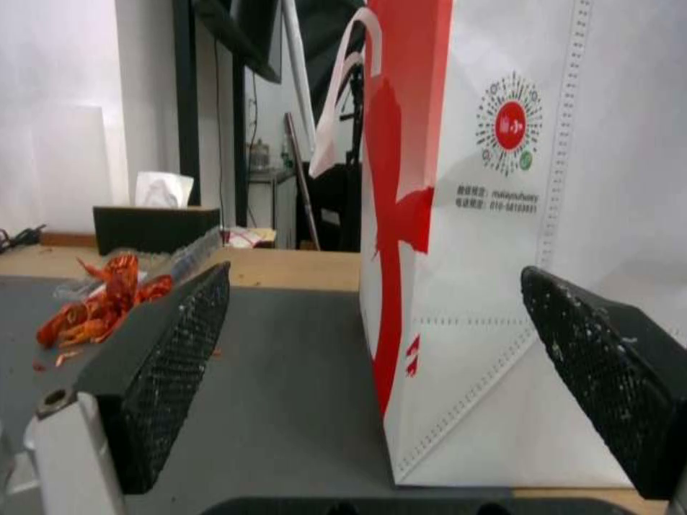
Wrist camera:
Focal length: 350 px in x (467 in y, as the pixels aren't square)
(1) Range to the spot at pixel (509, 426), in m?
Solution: 0.25 m
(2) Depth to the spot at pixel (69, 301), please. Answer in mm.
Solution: 523 mm
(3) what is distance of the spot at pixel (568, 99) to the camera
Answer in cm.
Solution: 22 cm
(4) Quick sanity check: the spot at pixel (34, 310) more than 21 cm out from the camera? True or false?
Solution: true
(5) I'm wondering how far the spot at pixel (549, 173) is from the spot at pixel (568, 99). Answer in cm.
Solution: 4 cm
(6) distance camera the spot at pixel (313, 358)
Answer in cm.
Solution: 42 cm
